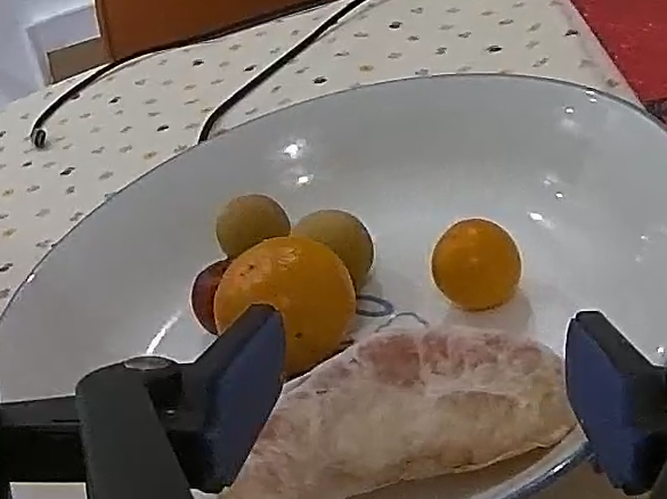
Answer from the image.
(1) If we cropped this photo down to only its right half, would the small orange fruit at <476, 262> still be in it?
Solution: Yes.
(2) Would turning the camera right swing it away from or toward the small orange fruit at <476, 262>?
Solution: Toward.
